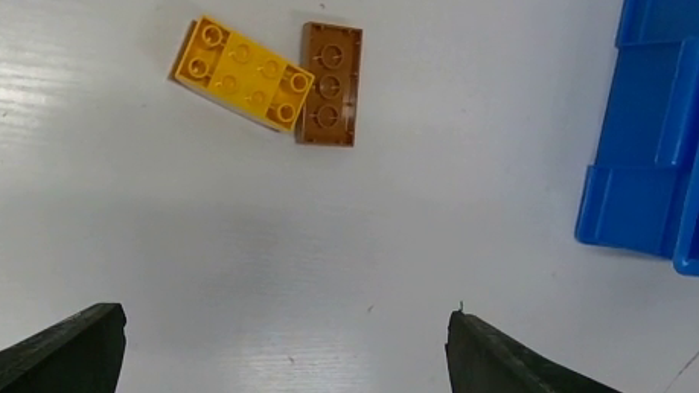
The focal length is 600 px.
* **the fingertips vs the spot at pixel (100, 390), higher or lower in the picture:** higher
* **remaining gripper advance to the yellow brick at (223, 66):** 167 millimeters
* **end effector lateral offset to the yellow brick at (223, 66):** 35 millimeters to the left
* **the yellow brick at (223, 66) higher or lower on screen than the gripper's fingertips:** higher
